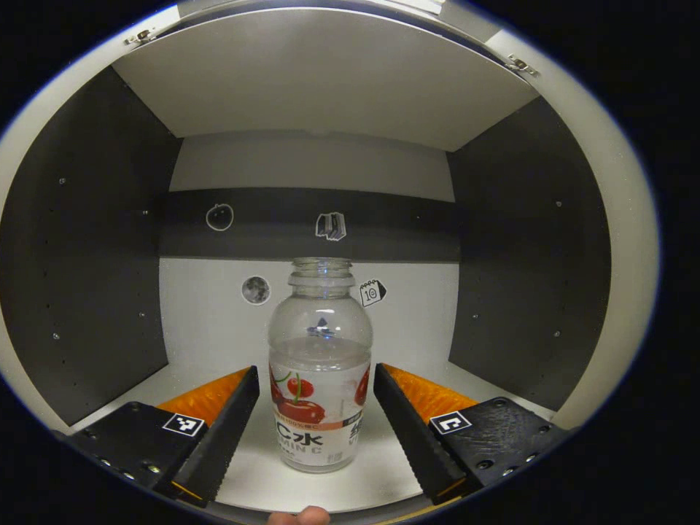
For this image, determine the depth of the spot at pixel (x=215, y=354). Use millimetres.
244 mm.
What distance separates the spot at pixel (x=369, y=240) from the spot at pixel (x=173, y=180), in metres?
0.279 m.
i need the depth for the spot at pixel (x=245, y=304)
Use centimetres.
25.7 cm.
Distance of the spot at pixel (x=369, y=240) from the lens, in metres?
0.291 m.
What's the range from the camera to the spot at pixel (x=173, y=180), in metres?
0.225 m.
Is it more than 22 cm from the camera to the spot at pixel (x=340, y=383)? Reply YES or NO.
NO.
